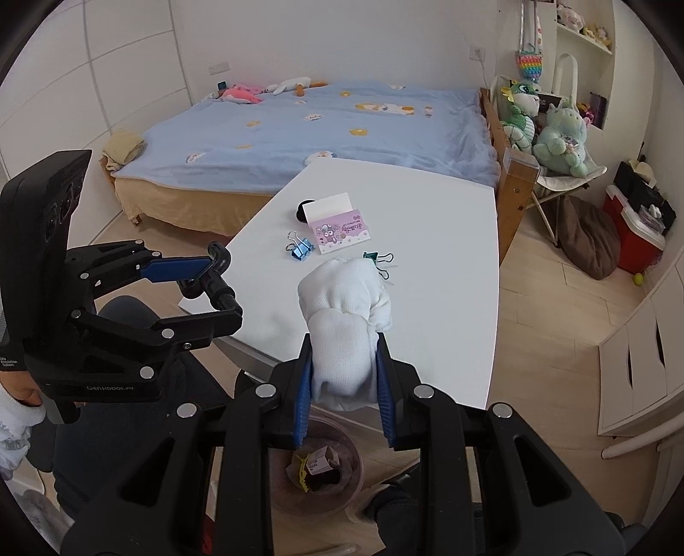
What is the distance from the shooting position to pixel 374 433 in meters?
0.426

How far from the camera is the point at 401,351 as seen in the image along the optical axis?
0.740 feet

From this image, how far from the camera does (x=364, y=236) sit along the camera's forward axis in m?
0.319

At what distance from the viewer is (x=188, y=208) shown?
2.801 feet

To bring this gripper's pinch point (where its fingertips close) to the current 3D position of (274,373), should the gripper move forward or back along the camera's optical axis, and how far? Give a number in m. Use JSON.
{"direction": "back", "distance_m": 0.040}

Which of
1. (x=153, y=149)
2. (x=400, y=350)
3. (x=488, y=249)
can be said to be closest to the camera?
(x=400, y=350)

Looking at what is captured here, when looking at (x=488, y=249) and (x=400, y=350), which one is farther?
(x=488, y=249)

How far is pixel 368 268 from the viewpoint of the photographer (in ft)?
0.429

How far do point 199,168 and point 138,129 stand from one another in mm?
1590

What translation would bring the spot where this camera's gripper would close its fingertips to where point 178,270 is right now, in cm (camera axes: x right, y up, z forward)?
(-12.4, 4.2, 4.1)

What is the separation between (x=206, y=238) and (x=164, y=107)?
1.590m

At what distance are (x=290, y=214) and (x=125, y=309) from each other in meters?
0.280

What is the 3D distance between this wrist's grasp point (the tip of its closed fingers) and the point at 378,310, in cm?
2.6

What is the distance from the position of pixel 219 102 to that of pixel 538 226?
6.784 ft

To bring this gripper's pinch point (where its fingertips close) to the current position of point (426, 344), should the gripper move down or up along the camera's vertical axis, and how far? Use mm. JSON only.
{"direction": "down", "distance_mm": 25}

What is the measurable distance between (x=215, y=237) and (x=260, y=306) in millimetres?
1013

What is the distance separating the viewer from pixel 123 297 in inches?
11.07

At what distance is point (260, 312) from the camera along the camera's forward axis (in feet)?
0.869

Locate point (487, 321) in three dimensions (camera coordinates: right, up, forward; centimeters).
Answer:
(14.6, -4.4, 23.3)

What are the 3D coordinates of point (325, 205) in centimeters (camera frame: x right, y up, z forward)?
(-2.1, 9.3, 33.4)

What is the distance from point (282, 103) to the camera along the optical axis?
4.008 feet

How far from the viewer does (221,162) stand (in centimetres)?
68.9

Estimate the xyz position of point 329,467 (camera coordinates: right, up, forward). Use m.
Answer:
(-0.027, -0.423, 0.474)

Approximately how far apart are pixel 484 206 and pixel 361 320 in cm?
34.8

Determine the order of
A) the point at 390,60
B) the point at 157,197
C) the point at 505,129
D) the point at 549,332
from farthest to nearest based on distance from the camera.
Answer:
1. the point at 390,60
2. the point at 157,197
3. the point at 505,129
4. the point at 549,332

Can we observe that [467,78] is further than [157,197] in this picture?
Yes

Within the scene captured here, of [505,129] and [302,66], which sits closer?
[505,129]
